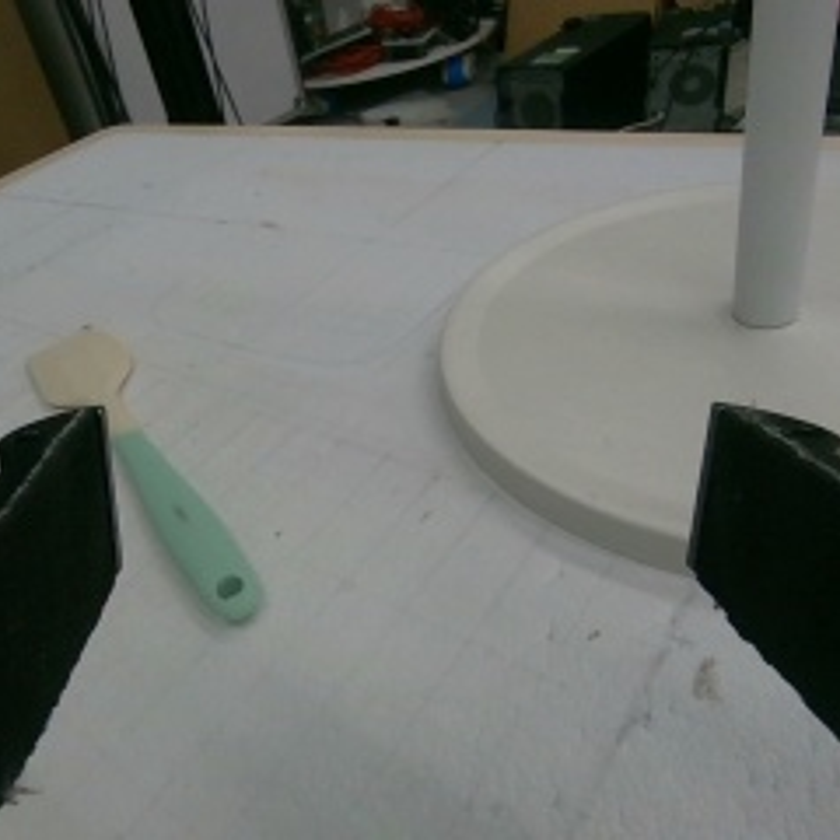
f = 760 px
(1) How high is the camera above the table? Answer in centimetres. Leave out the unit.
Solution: 15.8
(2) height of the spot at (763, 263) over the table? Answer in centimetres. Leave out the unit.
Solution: 3.3
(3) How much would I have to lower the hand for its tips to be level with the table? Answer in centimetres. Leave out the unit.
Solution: 8.5
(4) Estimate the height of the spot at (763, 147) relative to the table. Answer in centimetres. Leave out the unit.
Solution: 6.8
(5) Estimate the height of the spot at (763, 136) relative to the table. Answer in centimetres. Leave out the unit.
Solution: 7.1
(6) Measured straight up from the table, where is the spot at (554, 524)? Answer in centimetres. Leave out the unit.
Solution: 0.0
